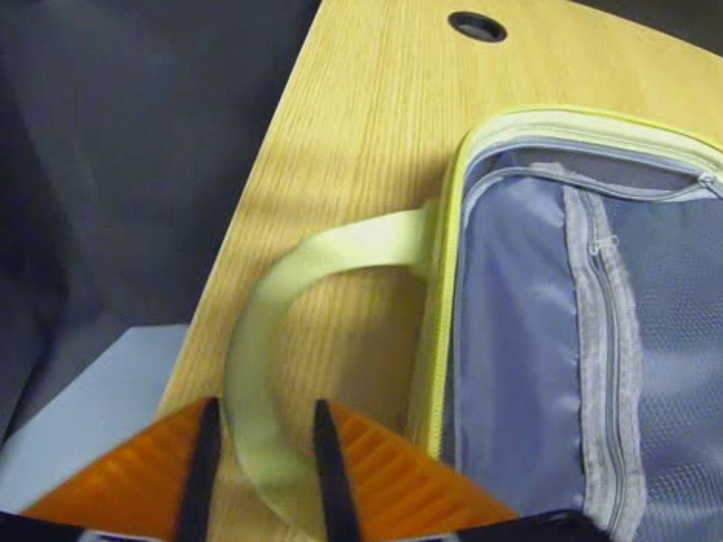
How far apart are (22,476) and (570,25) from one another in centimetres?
116.4

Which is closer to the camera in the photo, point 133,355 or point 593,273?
point 593,273

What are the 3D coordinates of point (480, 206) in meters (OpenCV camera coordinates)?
(0.053, -0.030, 0.213)

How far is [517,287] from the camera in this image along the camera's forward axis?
20.7 centimetres

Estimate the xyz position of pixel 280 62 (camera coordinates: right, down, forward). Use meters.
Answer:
(-0.087, -0.272, 0.518)

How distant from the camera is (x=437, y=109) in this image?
27.4 cm

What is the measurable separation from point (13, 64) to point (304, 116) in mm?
415

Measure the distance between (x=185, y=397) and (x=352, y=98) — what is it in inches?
7.94

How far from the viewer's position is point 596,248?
219mm

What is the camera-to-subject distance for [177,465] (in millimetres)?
94

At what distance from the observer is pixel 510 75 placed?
1.022 feet

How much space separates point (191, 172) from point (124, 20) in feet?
0.860

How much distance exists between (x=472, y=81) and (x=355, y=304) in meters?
0.200

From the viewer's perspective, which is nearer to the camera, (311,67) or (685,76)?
(311,67)

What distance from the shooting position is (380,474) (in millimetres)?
103

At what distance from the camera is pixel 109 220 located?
663mm

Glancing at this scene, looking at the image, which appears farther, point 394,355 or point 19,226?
point 19,226

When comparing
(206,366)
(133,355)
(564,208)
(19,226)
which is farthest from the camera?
(133,355)

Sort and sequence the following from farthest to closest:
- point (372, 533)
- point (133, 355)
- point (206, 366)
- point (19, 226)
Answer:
point (133, 355) > point (19, 226) > point (206, 366) > point (372, 533)

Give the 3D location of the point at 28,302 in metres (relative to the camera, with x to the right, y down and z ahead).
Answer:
(-0.502, 0.074, 0.636)

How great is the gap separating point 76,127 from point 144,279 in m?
0.372

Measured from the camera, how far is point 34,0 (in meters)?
0.358

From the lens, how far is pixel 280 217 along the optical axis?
0.211 meters
